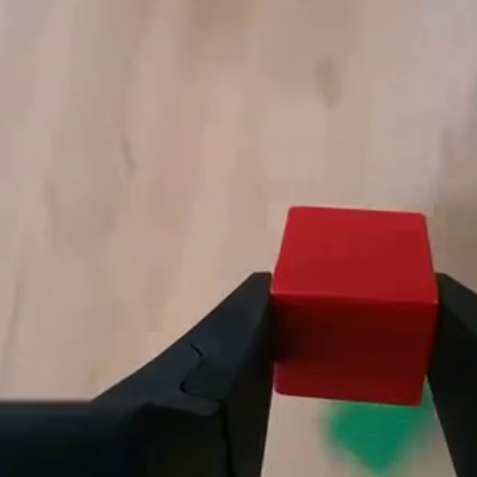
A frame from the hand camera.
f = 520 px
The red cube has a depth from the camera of 9.0 cm.
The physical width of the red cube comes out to 2.9 cm.
